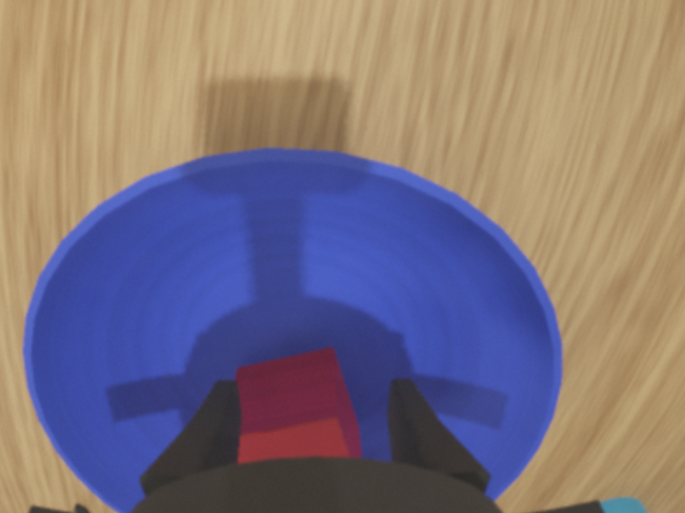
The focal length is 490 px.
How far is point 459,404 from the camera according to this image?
0.177m

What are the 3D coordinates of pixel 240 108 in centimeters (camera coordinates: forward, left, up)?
(14.4, 3.1, 4.6)

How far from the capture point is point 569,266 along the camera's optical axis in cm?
17.4

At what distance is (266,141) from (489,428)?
128 millimetres

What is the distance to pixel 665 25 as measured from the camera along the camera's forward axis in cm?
13.6

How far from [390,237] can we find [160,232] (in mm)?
69

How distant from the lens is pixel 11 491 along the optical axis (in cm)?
22.2

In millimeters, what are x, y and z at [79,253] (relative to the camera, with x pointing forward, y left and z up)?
(118, 71, 1)

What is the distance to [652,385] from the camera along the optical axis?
0.676 ft

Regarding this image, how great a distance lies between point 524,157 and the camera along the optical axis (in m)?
0.156

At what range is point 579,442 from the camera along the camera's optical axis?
218mm

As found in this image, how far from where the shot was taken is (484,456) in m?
0.169
